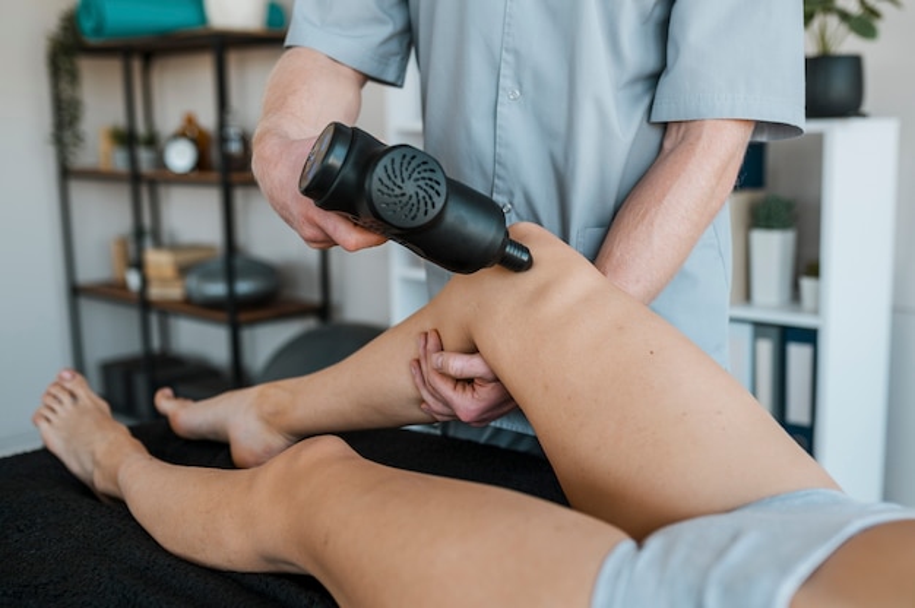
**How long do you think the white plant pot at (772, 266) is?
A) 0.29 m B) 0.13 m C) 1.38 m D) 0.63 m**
B

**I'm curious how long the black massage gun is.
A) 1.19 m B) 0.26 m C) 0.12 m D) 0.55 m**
B

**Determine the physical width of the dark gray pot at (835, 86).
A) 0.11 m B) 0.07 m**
A

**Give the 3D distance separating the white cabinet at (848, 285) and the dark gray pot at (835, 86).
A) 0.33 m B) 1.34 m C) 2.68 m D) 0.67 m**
A

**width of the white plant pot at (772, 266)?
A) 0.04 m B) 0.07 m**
B

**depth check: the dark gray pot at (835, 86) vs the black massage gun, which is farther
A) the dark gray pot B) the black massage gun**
A

